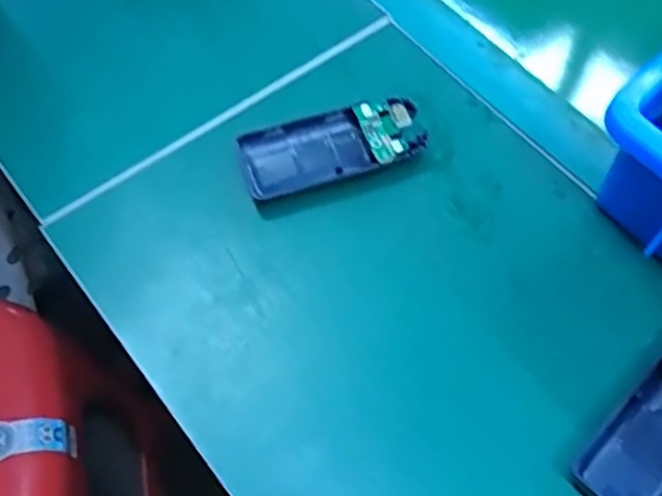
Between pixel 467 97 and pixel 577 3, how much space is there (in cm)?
96.9

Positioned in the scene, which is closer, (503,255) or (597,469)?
(597,469)

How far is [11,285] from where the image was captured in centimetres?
85.5

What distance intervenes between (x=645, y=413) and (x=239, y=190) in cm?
23.6

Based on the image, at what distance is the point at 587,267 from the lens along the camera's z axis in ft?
1.229

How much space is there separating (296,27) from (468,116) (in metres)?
0.176

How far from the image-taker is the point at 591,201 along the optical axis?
389 millimetres

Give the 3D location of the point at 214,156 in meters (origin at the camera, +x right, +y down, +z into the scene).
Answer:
(-0.065, -0.052, 0.402)

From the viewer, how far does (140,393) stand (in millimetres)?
980

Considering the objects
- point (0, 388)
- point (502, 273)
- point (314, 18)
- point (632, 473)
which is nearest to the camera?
point (632, 473)

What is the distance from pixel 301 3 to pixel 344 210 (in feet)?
0.671

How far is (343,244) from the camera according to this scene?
0.388 m

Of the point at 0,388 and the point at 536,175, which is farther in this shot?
the point at 0,388

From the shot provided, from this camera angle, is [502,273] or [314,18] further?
[314,18]

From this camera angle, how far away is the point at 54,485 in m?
0.610

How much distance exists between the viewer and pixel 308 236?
390 millimetres

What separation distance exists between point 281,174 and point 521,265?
0.463 feet

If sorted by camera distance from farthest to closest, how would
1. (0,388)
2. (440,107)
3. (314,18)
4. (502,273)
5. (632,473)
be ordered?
(0,388), (314,18), (440,107), (502,273), (632,473)

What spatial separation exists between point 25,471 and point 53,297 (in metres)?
0.620

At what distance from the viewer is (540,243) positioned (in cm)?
38.3

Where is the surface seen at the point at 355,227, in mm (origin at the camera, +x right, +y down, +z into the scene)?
(14, -11, 391)

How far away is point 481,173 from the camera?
0.405 m

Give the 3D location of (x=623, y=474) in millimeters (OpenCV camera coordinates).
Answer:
(133, 103, 316)
